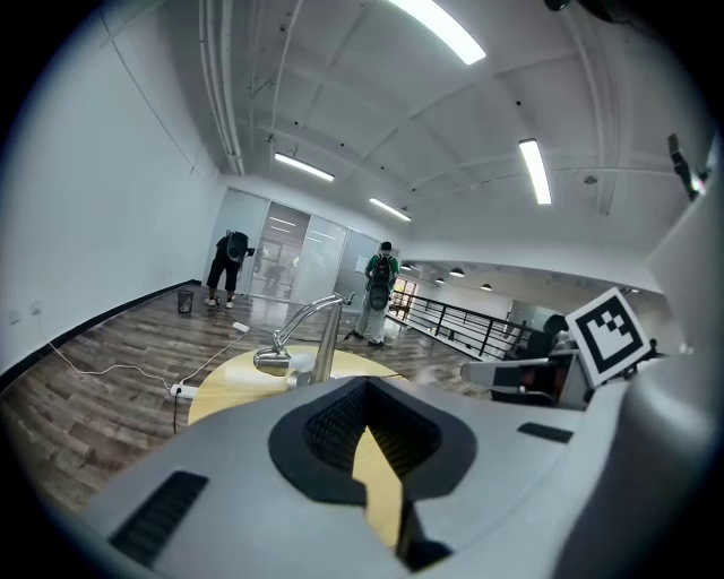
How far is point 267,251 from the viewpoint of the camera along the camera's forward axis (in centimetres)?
399.5

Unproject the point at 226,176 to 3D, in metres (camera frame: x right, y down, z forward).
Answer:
(-3.519, -2.913, 3.170)

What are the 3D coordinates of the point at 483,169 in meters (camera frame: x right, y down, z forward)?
(2.424, -2.481, 2.615)

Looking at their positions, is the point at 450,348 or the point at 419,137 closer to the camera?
the point at 419,137

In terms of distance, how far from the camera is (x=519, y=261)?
2.832 m

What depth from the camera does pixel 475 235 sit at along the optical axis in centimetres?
374.5

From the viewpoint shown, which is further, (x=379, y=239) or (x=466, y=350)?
(x=379, y=239)

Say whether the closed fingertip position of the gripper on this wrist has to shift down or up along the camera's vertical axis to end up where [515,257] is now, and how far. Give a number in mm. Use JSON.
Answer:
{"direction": "up", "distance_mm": 767}

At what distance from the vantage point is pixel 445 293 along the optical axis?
6.162m

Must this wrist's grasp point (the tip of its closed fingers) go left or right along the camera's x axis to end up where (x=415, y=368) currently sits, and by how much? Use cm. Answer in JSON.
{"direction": "right", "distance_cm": 76.4}

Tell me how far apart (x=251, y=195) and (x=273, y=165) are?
0.994 m

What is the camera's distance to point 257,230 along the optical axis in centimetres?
379.8

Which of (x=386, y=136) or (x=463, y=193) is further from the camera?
(x=463, y=193)

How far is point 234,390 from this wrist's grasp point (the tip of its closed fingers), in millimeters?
400

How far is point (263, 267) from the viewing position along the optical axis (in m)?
3.987

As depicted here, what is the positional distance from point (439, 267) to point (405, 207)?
9.144 feet

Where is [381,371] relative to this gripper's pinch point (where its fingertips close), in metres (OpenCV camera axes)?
(0.056, 0.249, 0.489)

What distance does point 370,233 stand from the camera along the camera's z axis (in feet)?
17.085

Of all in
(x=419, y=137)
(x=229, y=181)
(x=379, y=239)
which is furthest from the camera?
(x=379, y=239)

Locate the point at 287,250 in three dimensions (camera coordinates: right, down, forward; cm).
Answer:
(-202.4, -106.2, 422.7)

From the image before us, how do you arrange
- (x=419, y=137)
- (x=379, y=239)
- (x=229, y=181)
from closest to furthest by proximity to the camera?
(x=419, y=137) → (x=229, y=181) → (x=379, y=239)

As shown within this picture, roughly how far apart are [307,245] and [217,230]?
2367mm

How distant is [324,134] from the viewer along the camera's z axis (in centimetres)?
291.2

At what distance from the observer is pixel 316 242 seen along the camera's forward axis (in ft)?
14.861

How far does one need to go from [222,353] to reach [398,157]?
183.06 inches

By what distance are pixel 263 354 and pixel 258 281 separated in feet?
14.678

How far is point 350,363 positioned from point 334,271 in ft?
14.442
